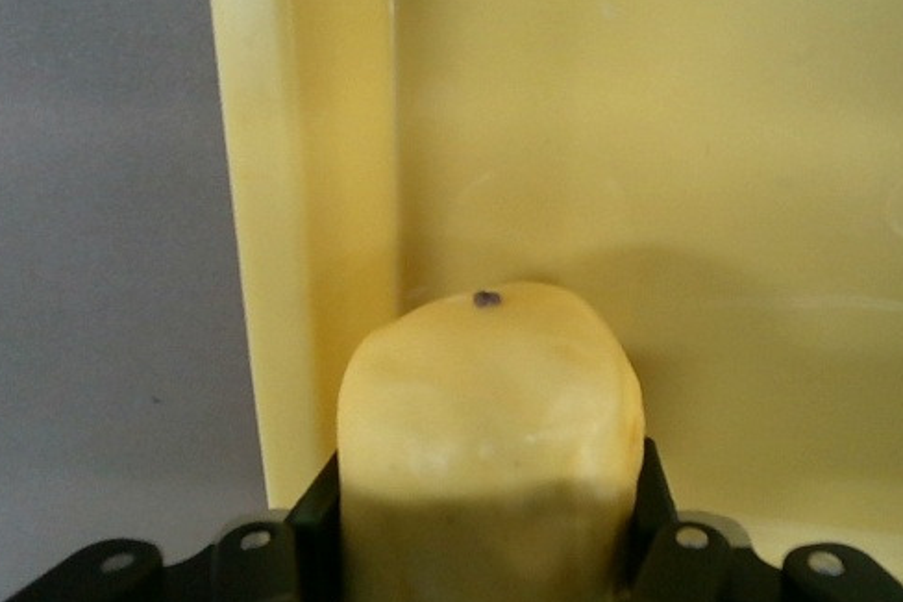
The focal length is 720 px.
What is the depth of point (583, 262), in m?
0.166
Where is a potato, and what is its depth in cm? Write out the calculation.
Position in the image: (493, 410)
Endpoints: (341, 476), (637, 476)
Apparent span = 637 − 341 = 296 px
True span ≈ 5.4 cm
Distance = focal length × true span / apparent span = 720 × 5.4 / 296 = 13.1 cm
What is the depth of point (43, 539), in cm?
23.3
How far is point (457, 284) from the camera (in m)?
0.176
